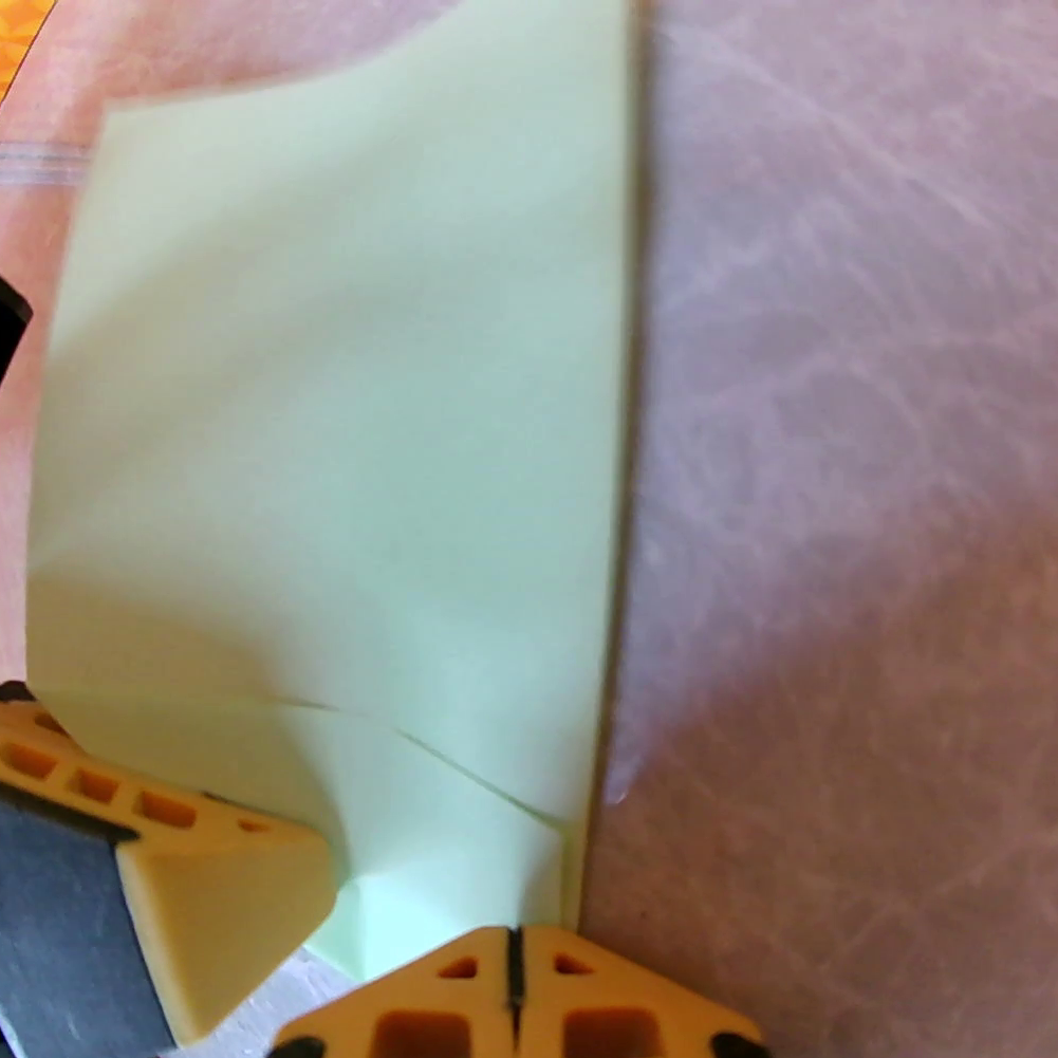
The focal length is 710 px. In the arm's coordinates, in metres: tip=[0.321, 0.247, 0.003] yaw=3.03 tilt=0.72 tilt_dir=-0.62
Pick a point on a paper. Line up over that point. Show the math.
Paper: pixel (329, 445)
Going straight down, the gripper lands at: (523, 928)
Gap right in the picture ≈ -0.032 m
Gap up in the picture ≈ 0.067 m
Picture right, in the arm's axes = (cos(yaw), sin(yaw)) = (cos(3.03), sin(3.03)) = (-0.994, 0.111)
Picture up, in the arm's axes = (-sin(yaw), cos(yaw)) = (-0.111, -0.994)
Move = gap right * picture right + gap up * picture up = -0.032 * (-0.994, 0.111) + 0.067 * (-0.111, -0.994) = (0.024, -0.070) m
Goal = tip + move = (0.321, 0.247) + (0.024, -0.070) = (0.345, 0.177) m
Distance to move = sqrt(0.024^2 + (-0.070)^2) = 0.074 m
Lined up before moving (within 0.02 m)? 0.074 >= 0.02, so no
